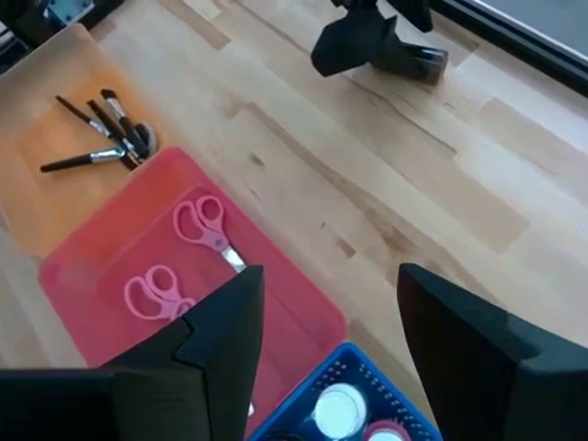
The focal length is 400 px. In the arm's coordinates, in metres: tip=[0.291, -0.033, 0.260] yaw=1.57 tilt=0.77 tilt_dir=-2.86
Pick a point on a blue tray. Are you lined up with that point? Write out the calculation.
Blue tray: pixel (346, 368)
Going straight down, the gripper lands at: (394, 347)
Offset right in the image ≈ -0.035 m
Offset up in the image ≈ -0.018 m
Image right, in the arm's axes = (cos(yaw), sin(yaw)) = (cos(1.57), sin(1.57)) = (0.001, 1.000)
Image up, in the arm's axes = (-sin(yaw), cos(yaw)) = (-1.000, 0.001)
Move = offset right × image right + offset up × image up = -0.035 × (0.001, 1.000) + (-0.018) × (-1.000, 0.001) = (0.018, -0.035) m
Target = tip + move = (0.291, -0.033) + (0.018, -0.035) = (0.309, -0.068) m
Length of the move = √(0.018² + (-0.035)²) = 0.039 m
Lined up (within 0.02 m)? 0.039 ≥ 0.02, so no
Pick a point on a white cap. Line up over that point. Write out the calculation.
White cap: pixel (341, 408)
Going straight down, the gripper lands at: (394, 347)
Offset right in the image ≈ -0.030 m
Offset up in the image ≈ -0.042 m
Image right, in the arm's axes = (cos(yaw), sin(yaw)) = (cos(1.57), sin(1.57)) = (0.001, 1.000)
Image up, in the arm's axes = (-sin(yaw), cos(yaw)) = (-1.000, 0.001)
Move = offset right × image right + offset up × image up = -0.030 × (0.001, 1.000) + (-0.042) × (-1.000, 0.001) = (0.042, -0.030) m
Target = tip + move = (0.291, -0.033) + (0.042, -0.030) = (0.333, -0.063) m
Length of the move = √(0.042² + (-0.030)²) = 0.052 m
Lined up before moving (within 0.02 m)? 0.052 ≥ 0.02, so no
